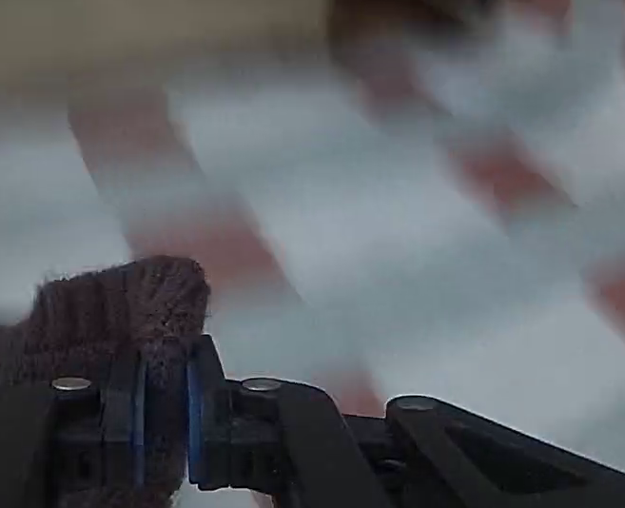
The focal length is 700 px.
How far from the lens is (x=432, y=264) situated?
364 millimetres

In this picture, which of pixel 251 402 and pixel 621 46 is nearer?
pixel 251 402

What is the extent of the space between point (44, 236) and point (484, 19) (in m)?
0.42

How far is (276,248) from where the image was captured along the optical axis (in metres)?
0.36

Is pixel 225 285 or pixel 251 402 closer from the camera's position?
pixel 251 402

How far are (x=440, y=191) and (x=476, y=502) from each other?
356mm

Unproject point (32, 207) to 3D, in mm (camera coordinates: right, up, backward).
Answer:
(-155, 25, -373)

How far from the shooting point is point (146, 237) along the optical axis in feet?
1.19

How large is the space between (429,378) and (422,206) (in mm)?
127

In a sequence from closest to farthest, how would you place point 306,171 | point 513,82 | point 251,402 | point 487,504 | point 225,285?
1. point 487,504
2. point 251,402
3. point 225,285
4. point 306,171
5. point 513,82

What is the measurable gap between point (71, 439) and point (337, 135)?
1.266ft

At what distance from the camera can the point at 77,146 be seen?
42.4 cm

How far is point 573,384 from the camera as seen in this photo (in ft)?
1.01

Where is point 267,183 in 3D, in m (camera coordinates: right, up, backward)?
(-0.026, 0.041, -0.410)

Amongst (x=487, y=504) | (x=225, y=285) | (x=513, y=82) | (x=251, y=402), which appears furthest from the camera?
(x=513, y=82)

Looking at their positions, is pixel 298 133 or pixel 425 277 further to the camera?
pixel 298 133

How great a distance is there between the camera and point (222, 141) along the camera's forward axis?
17.42 inches

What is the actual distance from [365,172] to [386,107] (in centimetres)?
8.7

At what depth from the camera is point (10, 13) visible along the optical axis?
0.43m

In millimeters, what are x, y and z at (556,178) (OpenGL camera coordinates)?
(158, 44, -436)

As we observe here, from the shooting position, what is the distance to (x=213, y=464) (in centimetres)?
9.5

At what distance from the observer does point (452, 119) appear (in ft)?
1.59

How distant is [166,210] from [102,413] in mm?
294
